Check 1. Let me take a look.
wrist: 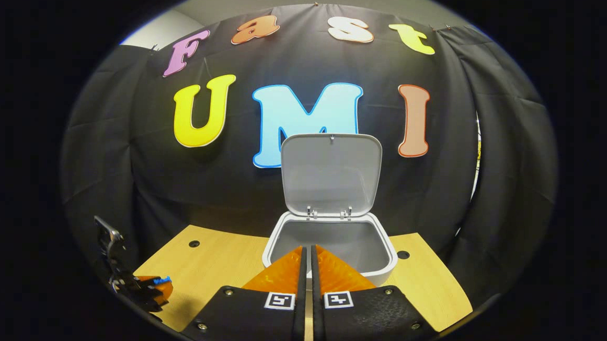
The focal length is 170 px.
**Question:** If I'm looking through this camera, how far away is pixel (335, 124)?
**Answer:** 468 mm or so.

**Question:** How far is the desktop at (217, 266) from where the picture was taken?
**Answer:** It's 433 mm away.

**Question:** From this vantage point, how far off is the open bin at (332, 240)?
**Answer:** Close to 373 mm.

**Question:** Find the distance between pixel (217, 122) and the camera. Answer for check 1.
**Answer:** 483 mm from the camera.

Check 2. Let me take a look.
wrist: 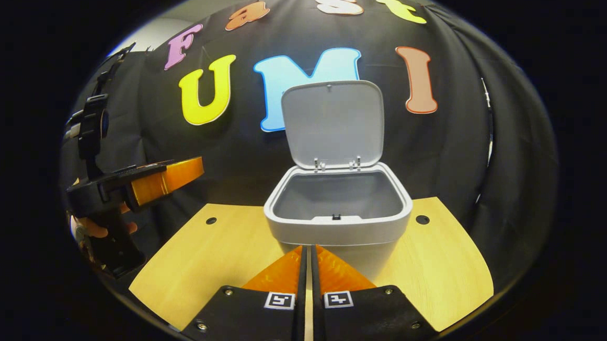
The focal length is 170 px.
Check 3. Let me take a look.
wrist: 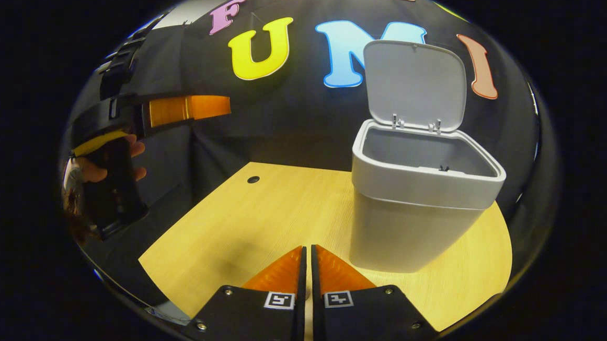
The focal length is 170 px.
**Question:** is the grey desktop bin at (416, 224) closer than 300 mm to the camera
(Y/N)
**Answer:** Y

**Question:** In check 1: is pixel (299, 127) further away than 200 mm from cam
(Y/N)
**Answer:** Y

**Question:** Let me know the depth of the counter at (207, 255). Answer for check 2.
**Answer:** It's about 414 mm away.

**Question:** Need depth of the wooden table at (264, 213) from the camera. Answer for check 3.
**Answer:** Somewhere near 477 mm.

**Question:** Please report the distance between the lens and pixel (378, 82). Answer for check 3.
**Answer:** 239 mm, roughly.

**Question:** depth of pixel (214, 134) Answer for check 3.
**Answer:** About 761 mm from the camera.

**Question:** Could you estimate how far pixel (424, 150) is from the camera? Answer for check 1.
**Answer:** Maybe 484 mm.

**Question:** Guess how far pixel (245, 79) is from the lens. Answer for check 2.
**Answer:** Pixel (245, 79) sits about 460 mm away.

